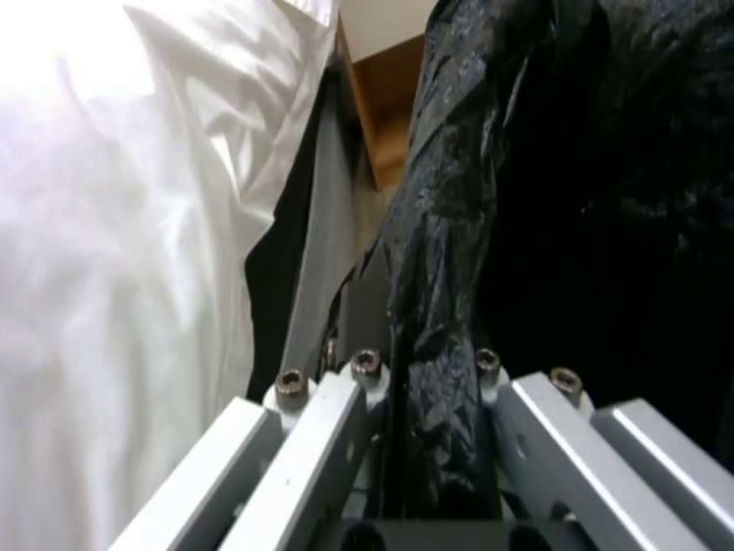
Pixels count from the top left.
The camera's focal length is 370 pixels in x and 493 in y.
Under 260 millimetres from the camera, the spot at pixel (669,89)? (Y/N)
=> Y
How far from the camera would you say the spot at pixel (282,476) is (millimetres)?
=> 69
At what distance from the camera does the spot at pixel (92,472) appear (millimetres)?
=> 171
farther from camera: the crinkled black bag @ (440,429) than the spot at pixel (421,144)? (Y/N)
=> N
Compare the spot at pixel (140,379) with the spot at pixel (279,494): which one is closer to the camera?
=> spot at pixel (279,494)
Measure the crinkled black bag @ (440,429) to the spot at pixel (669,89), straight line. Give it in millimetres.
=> 159
